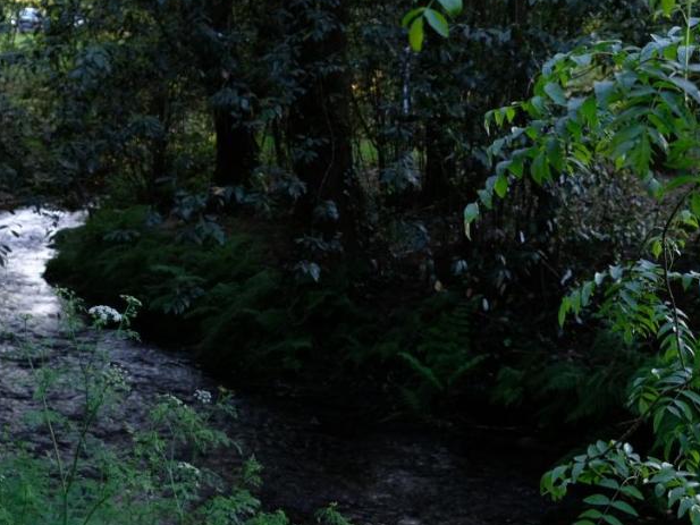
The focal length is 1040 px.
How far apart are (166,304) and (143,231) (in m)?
3.75

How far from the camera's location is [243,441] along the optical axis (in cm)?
945

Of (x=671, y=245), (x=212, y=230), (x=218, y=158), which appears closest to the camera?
(x=671, y=245)

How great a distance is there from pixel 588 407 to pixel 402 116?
310 cm

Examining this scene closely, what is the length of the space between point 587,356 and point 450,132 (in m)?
2.43

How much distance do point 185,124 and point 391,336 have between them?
3.48 meters

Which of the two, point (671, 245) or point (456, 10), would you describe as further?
point (671, 245)

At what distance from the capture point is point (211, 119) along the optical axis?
42.0 ft

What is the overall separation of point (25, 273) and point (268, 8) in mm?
7454

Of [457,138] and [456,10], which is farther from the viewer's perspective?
[457,138]

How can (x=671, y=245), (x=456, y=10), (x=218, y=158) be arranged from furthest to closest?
(x=218, y=158) → (x=671, y=245) → (x=456, y=10)

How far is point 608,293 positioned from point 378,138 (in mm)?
7045

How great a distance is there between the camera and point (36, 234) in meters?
17.7

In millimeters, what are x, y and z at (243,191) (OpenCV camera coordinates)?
(-991, -667, 9618)

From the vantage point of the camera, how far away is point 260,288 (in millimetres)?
12172

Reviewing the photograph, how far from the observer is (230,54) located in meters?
9.31

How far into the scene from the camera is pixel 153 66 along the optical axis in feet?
31.3

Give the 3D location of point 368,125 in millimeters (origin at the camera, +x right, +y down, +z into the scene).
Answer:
(193, -1467, 11029)

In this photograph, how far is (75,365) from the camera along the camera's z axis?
34.5 ft

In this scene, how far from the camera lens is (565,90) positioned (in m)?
2.65

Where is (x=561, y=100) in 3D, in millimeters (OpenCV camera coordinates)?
(496, -383, 2443)

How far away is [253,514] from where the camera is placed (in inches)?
286

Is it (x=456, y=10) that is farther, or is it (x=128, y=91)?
(x=128, y=91)
